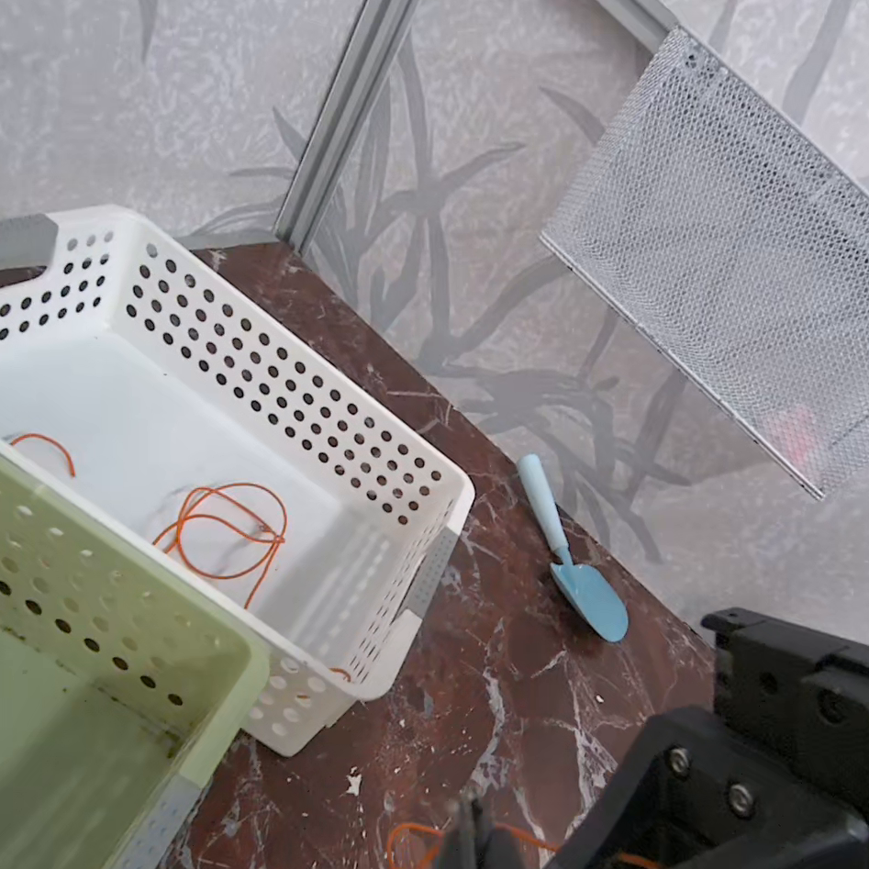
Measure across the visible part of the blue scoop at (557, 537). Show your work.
Real span ≈ 19.2 cm
Edge pixels: (517, 469), (618, 641)
Span in pixels = √((618 − 517)² + (641 − 469)²) = 199 px
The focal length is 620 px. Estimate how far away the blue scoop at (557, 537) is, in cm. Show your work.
Distance = focal length × real span ÷ span in pixels = 620 × 19.2 ÷ 199 = 59.8 cm
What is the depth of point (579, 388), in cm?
71.4
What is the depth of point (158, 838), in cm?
20.2
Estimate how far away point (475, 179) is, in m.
0.666
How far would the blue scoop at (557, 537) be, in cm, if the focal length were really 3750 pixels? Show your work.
Distance = focal length × real span ÷ span in pixels = 3750 × 19.2 ÷ 199 = 361.8 cm
